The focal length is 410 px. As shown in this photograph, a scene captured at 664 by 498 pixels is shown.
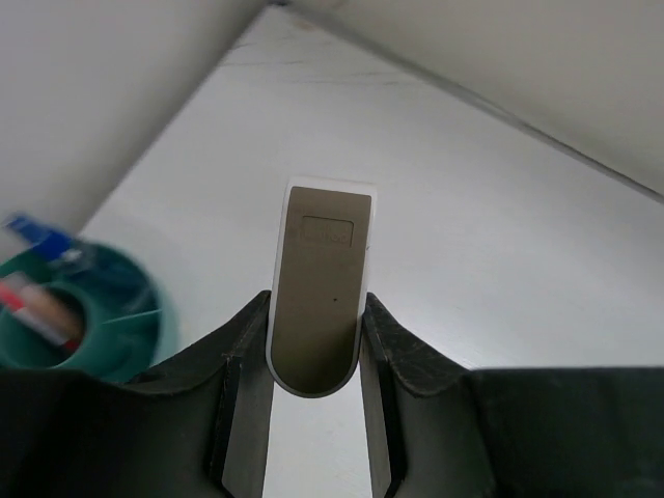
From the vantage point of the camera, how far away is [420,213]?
1.590 ft

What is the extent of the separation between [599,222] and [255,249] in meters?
0.434

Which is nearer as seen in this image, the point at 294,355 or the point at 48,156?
the point at 294,355

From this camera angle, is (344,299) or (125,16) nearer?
(344,299)

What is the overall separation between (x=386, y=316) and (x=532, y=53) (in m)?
0.504

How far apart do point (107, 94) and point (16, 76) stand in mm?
96

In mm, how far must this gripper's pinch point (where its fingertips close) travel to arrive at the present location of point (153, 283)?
221

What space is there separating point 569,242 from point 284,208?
1.611 feet

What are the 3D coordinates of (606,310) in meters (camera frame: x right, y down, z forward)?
(0.322, 0.066, 0.477)

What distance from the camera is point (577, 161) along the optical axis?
21.52 inches

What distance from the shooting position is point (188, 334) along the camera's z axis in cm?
40.2

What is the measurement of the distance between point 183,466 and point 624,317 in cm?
55.5

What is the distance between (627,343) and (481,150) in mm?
288

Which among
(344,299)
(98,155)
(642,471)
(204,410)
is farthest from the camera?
(98,155)

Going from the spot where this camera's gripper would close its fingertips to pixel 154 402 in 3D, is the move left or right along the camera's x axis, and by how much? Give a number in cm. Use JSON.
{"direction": "left", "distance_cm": 1.6}

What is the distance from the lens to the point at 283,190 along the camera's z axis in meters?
0.469

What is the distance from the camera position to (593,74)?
470 mm

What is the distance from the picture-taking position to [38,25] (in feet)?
1.042

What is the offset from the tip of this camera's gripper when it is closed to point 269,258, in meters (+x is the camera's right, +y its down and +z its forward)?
(-0.065, -0.012, 0.290)

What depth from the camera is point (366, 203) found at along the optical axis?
0.382 feet

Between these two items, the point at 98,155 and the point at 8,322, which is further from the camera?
the point at 98,155

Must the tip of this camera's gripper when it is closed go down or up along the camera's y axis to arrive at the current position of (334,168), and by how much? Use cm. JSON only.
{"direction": "up", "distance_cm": 12.0}

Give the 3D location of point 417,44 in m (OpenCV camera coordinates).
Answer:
(0.112, -0.286, 0.547)

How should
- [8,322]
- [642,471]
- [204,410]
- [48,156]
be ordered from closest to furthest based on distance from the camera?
[642,471], [204,410], [8,322], [48,156]

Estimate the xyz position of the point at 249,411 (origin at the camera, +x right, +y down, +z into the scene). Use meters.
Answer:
(-0.021, 0.039, 0.101)

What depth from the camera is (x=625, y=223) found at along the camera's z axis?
1.715ft

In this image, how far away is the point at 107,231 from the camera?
0.425m
